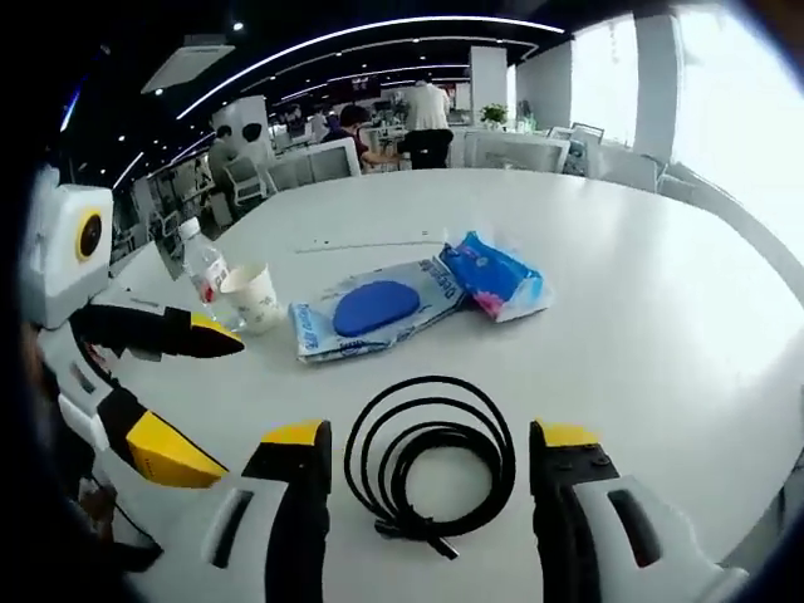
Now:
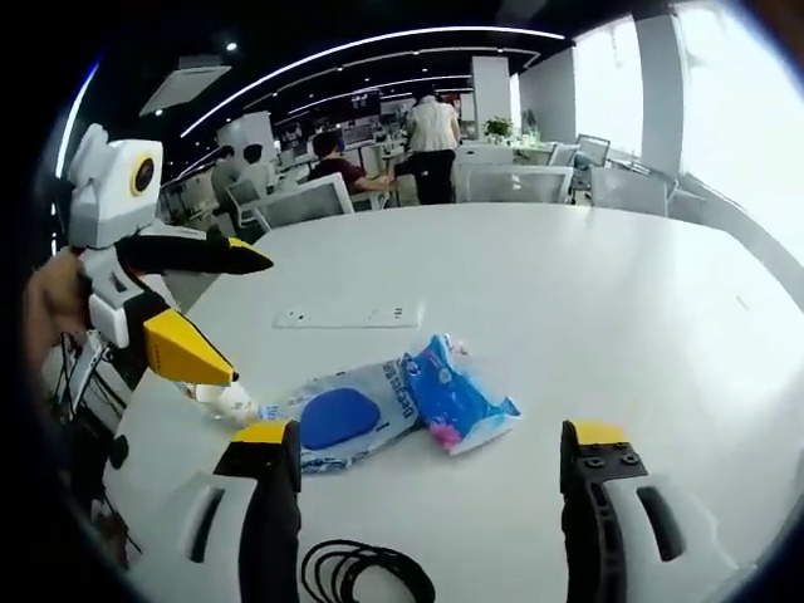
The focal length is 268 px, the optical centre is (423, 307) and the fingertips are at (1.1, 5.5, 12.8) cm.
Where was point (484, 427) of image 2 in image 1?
[526, 291]
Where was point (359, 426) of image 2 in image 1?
[401, 309]
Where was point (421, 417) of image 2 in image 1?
[465, 292]
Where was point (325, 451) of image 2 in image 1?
[366, 336]
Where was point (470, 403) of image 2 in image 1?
[510, 274]
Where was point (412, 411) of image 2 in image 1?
[454, 290]
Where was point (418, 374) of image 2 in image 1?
[459, 258]
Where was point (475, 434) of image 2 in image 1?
[518, 297]
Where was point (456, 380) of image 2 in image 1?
[493, 261]
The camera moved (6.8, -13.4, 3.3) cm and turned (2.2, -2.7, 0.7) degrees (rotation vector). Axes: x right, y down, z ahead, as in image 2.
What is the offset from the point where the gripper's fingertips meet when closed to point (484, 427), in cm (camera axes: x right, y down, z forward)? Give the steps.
In image 1: (526, 291)
Lens distortion: too large to triangulate
Depth ≈ 25.6 cm
Right of the camera ≈ 6.4 cm
Down from the camera ≈ 12.6 cm
From the fingertips = (right, down, depth) − fingertips = (6.4, 12.6, 25.6) − (1.1, 5.5, 12.8) = (5.3, 7.1, 12.8) cm
Between the fingers? no
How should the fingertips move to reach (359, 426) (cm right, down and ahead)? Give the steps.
In image 1: (401, 309)
Lens distortion: too large to triangulate
Depth ≈ 30.1 cm
Right of the camera ≈ -7.9 cm
Down from the camera ≈ 14.8 cm
From the fingertips = (right, down, depth) − fingertips = (-7.9, 14.8, 30.1) − (1.1, 5.5, 12.8) = (-9.0, 9.3, 17.3) cm
Between the fingers? no
